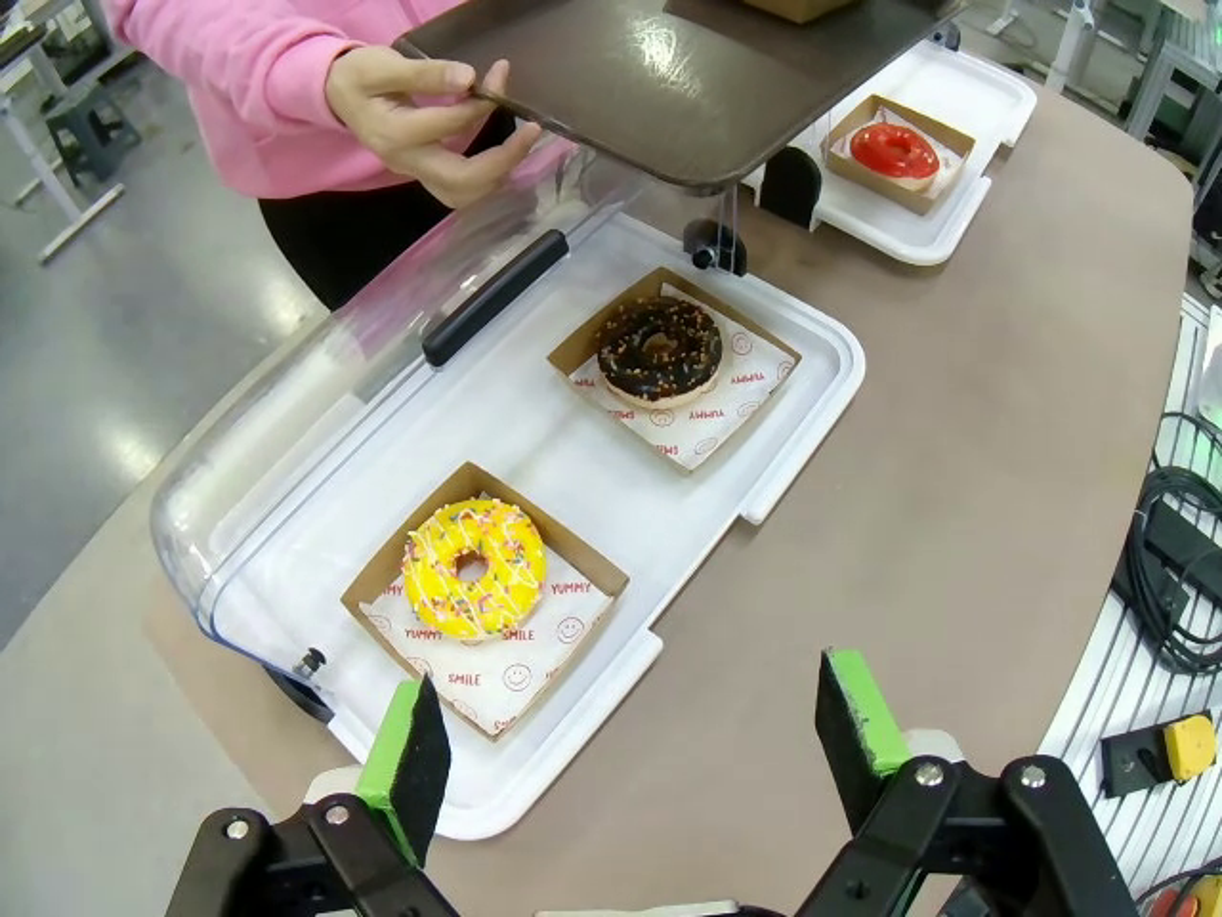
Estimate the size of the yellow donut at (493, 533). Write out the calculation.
True size ≈ 9.2 cm
Edge pixels: (475, 499), (475, 639)
Apparent size = 639 - 499 = 140 px
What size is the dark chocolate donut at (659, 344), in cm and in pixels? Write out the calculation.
True size ≈ 9.0 cm
Edge pixels: (598, 348), (720, 348)
Apparent size = 720 - 598 = 122 px
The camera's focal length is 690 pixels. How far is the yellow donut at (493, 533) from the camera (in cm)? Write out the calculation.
Depth = focal length × true size / apparent size = 690 × 9.2 / 140 = 45.3 cm
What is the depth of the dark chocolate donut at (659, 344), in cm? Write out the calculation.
Depth = focal length × true size / apparent size = 690 × 9.0 / 122 = 50.9 cm
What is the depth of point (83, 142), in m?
2.23
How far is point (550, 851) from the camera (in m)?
0.37
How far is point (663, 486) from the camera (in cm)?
47.9
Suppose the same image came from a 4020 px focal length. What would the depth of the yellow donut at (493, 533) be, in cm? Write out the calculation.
Depth = focal length × true size / apparent size = 4020 × 9.2 / 140 = 264.2 cm
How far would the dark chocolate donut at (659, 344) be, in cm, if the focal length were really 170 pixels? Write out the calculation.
Depth = focal length × true size / apparent size = 170 × 9.0 / 122 = 12.5 cm
